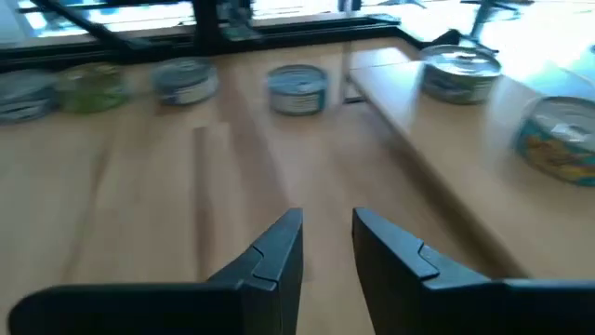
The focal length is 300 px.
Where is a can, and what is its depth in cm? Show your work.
Pixel: (298, 82)
Endpoints: (269, 89), (326, 89)
Size in pixels = 326 − 269 = 57 px
True size ≈ 7.4 cm
Depth = focal length × true size ÷ size in pixels = 300 × 7.4 ÷ 57 = 38.9 cm
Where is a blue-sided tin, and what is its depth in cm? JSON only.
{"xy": [554, 144], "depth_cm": 23.9}
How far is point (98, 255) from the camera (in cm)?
24.3
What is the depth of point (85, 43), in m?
0.523
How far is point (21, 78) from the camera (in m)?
0.394
